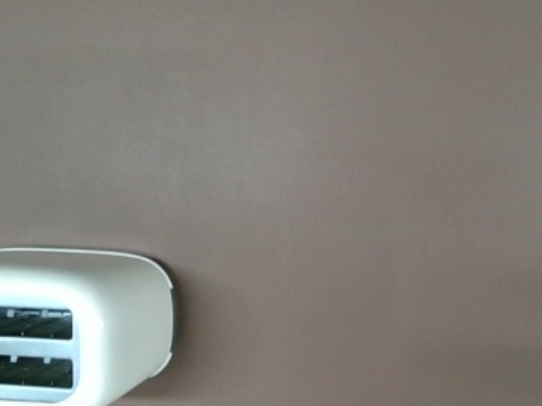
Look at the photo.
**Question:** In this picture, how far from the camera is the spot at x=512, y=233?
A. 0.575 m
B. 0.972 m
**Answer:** A

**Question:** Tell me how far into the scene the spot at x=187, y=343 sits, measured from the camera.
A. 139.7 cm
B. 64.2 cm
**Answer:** B

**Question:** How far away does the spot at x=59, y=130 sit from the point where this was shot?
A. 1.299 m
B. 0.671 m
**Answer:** B

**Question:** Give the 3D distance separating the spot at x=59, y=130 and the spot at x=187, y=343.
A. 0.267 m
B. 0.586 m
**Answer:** A

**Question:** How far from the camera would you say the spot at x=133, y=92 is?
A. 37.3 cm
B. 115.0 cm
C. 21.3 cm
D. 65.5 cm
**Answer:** D

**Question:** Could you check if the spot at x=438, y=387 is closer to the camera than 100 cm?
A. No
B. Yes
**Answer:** B

